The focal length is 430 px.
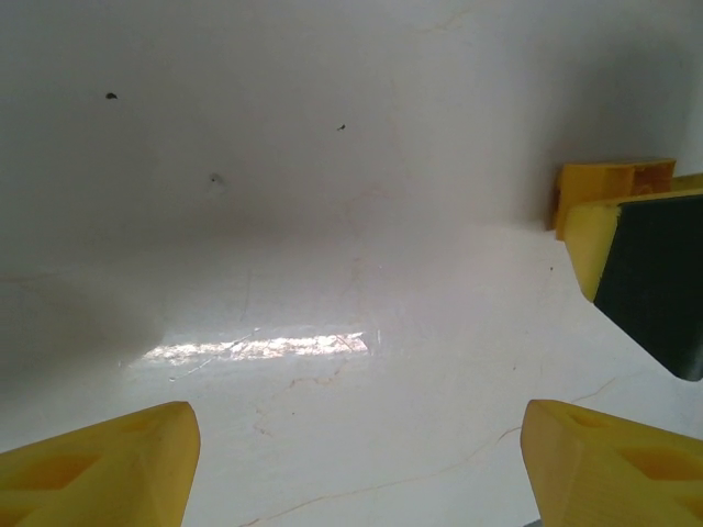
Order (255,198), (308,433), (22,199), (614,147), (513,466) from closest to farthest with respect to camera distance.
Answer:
(22,199)
(255,198)
(308,433)
(614,147)
(513,466)

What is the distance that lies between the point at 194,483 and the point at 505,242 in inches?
5.48

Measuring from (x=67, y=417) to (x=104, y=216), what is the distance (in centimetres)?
5.2

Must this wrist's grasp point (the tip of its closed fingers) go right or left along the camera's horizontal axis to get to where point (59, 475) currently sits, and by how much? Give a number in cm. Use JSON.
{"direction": "left", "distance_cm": 5.1}

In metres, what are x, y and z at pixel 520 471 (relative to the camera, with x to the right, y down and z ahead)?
(0.087, 0.109, 0.223)

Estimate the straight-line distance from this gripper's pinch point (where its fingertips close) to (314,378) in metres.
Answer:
0.05

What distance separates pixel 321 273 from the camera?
0.437 ft

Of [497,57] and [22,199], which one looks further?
[497,57]

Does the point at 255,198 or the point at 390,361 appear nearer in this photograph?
the point at 255,198

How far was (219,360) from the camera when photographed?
0.12 m

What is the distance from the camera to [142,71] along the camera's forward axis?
97 millimetres

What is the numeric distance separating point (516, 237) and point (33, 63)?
0.16m

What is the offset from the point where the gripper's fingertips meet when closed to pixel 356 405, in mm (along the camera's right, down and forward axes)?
(0, 16, 61)

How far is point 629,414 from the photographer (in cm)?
27.3

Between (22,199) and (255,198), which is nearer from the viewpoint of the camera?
(22,199)

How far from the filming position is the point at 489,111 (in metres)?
0.15

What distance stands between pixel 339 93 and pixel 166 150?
5.0cm

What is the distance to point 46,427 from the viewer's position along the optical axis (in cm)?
10.5

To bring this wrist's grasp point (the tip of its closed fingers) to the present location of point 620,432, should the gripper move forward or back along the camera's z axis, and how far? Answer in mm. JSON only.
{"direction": "back", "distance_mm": 20}

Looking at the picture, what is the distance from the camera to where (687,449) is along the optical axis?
0.224 feet

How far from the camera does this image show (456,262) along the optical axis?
162 millimetres

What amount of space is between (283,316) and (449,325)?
0.07 m

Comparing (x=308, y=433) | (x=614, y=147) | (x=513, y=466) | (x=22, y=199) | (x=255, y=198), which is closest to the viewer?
(x=22, y=199)

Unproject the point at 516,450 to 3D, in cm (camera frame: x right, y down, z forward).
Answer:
(8.3, 9.5, 21.6)

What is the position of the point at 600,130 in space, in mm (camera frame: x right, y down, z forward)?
(108, -58, 186)

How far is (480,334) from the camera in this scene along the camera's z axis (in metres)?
0.18

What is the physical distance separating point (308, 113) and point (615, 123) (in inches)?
5.87
